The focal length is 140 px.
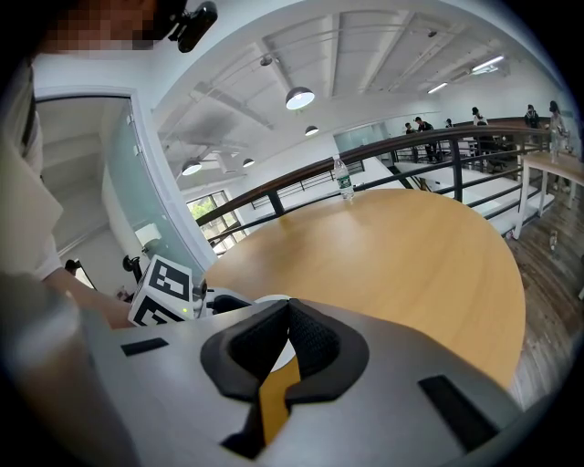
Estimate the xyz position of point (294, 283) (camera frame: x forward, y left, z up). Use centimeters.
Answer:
(30.8, -0.4, -12.3)

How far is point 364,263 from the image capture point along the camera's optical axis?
275mm

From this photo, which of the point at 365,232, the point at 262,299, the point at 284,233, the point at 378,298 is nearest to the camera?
the point at 378,298

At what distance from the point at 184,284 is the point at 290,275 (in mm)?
239

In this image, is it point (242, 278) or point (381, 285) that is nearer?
point (381, 285)

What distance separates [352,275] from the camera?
262 millimetres

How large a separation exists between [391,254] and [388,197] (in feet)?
1.263

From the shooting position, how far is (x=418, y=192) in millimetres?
442

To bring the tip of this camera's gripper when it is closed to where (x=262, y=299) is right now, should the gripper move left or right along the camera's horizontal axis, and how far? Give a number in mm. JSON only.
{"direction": "left", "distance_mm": 61}

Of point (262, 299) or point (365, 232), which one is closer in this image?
point (262, 299)

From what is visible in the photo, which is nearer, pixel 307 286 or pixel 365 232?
pixel 307 286

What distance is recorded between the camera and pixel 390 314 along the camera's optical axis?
16.1 cm

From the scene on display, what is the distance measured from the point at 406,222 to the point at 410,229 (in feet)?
0.140

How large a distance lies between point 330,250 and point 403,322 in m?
0.245

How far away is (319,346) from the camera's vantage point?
0.065 meters

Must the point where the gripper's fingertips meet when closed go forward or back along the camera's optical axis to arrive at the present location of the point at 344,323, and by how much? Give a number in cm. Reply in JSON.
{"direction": "back", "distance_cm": 4.1}

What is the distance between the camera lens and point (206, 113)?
8.893 feet

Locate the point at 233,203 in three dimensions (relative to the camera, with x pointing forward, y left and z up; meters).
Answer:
(1.162, 0.528, 0.238)

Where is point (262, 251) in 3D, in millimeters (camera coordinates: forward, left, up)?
(540, 120, -83)

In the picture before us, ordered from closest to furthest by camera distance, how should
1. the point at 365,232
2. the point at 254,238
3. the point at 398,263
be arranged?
1. the point at 398,263
2. the point at 365,232
3. the point at 254,238

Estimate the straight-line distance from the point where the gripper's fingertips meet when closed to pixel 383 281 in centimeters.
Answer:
20.8

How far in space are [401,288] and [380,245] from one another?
13.0 cm

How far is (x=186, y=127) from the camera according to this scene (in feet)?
8.973

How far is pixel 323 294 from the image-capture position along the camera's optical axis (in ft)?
0.818

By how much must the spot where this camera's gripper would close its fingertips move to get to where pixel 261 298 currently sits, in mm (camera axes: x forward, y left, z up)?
(188, 64, -104)

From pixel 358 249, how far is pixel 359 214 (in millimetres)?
216

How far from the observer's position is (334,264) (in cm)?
31.0
